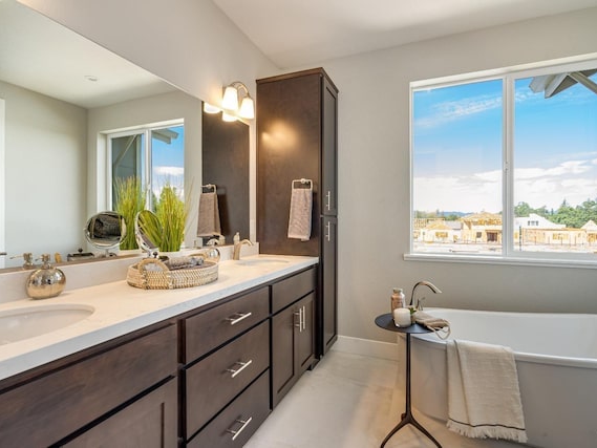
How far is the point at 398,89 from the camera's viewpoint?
2.62 meters

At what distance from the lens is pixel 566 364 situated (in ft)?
4.61

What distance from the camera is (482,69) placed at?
94.5 inches

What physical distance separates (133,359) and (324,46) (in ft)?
8.77

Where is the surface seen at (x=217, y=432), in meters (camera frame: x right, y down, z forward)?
(-0.33, 0.86, 1.26)

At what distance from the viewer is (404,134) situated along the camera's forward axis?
8.53 feet

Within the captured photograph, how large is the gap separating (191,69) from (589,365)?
8.62 feet

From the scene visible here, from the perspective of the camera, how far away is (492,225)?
2469mm

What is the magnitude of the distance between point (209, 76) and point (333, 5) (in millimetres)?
993

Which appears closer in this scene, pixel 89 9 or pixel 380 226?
pixel 89 9

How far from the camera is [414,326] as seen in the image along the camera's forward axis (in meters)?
1.63

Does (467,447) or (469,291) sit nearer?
(467,447)

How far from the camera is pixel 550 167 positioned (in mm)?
2319

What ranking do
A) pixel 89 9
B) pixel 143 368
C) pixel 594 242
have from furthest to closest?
pixel 594 242, pixel 89 9, pixel 143 368

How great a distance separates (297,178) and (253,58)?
3.65 ft

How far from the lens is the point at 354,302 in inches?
108

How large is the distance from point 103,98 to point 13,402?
125cm

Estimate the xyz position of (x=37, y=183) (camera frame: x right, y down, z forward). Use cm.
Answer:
(-100, -16, 118)

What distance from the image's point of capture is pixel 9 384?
0.64 metres

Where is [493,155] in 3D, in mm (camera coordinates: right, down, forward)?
(1593, -556, 2467)

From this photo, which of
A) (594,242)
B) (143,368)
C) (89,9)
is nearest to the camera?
(143,368)

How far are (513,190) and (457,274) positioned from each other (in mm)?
793

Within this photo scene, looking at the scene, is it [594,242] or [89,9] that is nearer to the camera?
[89,9]
